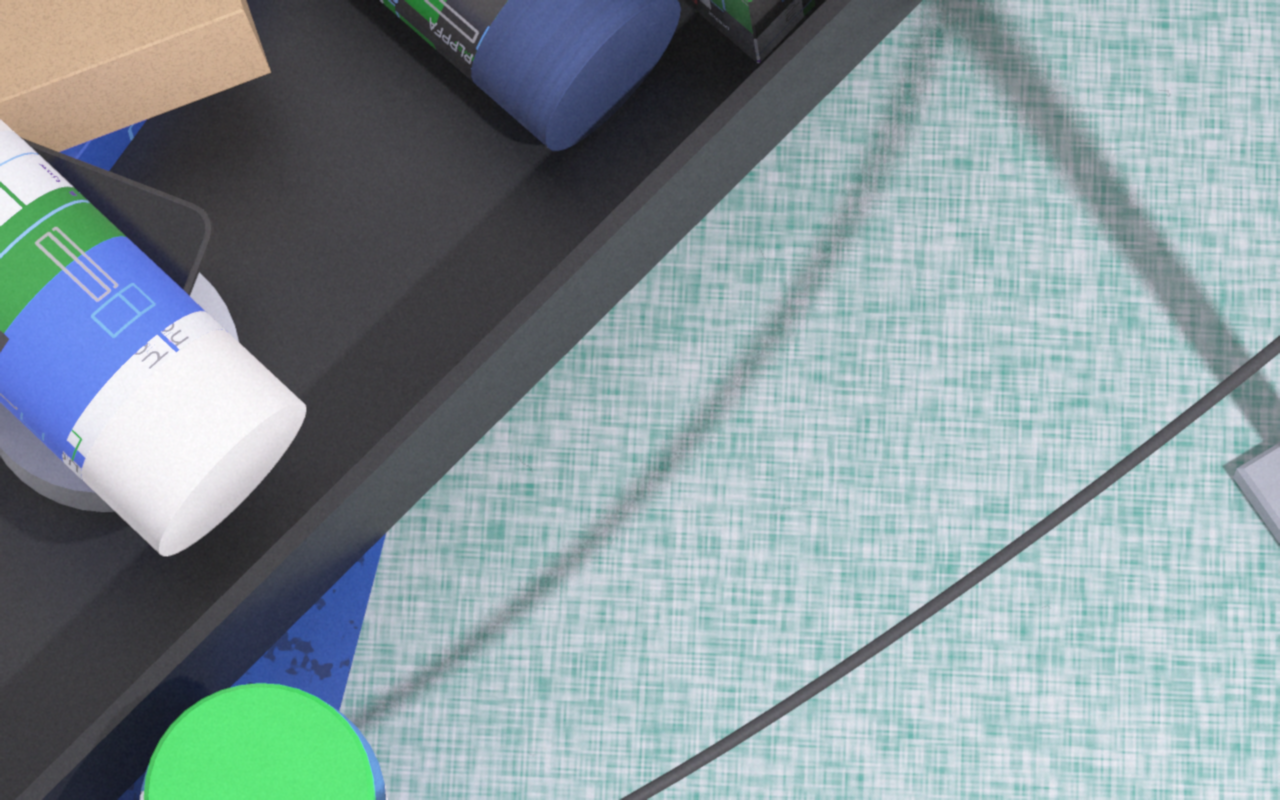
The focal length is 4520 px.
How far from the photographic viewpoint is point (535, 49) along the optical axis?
1.73 metres

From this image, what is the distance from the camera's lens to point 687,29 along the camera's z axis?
5.912 feet

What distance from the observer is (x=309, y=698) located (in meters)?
1.60

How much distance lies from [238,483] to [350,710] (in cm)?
10.7

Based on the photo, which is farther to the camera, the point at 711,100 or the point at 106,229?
the point at 711,100

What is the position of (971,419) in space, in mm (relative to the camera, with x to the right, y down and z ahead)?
(129, 8, 1752)

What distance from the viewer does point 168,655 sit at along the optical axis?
1.64 metres

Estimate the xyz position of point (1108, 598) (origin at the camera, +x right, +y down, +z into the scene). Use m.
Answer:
(0.179, 0.076, 1.728)

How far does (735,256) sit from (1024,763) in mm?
232

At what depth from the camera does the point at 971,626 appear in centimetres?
172.5

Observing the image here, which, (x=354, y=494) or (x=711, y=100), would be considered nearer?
(x=354, y=494)

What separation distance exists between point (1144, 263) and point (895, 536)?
150 mm

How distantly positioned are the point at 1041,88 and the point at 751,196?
0.12 meters

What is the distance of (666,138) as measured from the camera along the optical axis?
1.79 m

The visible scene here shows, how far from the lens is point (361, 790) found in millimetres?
1588

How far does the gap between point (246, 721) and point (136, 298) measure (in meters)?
0.16

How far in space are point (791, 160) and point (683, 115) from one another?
0.152 ft

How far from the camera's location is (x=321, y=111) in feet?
5.88

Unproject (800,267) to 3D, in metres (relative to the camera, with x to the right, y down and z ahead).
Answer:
(0.063, -0.052, 1.774)

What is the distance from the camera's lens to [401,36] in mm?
1802
